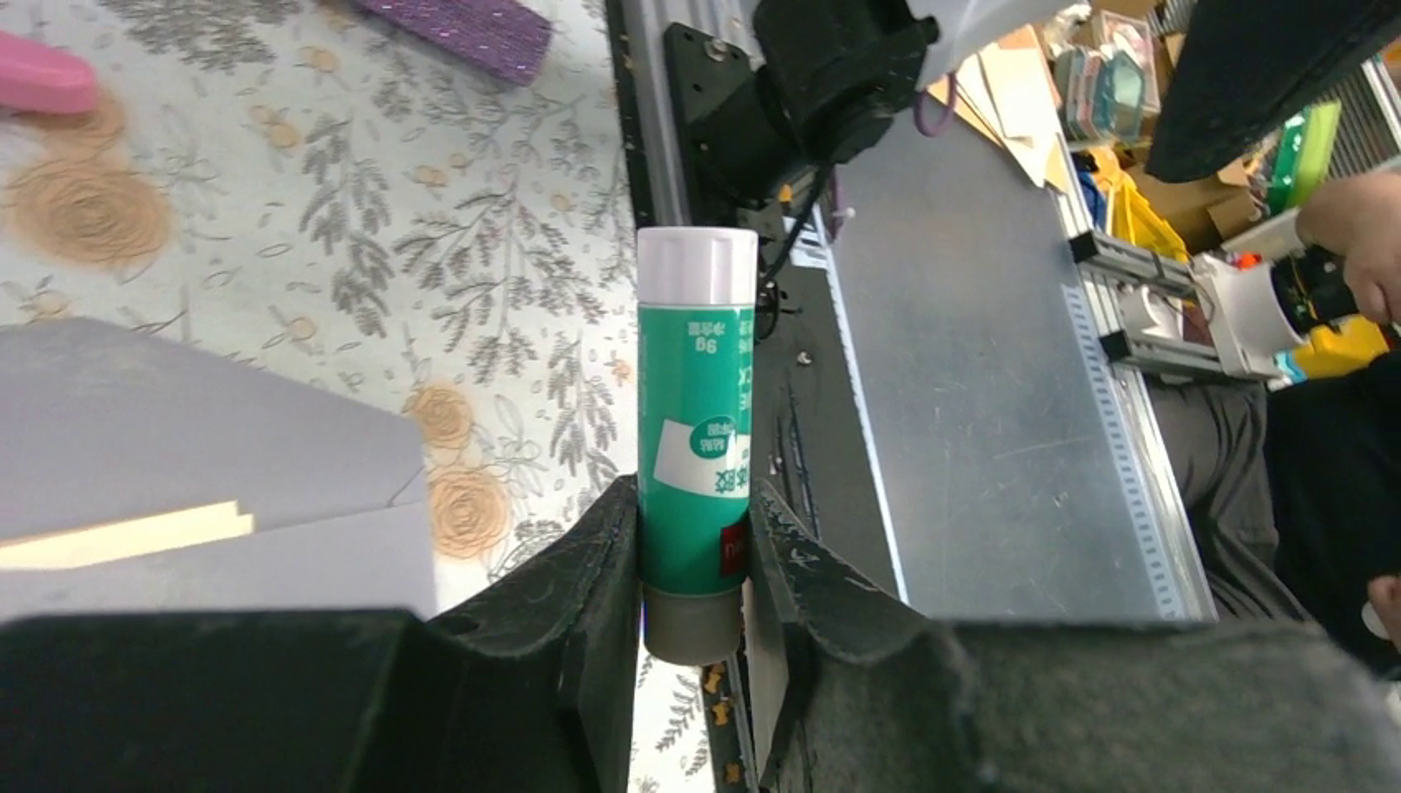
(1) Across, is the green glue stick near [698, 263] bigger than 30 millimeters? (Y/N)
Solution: N
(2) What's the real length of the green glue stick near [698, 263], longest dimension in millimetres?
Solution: 73
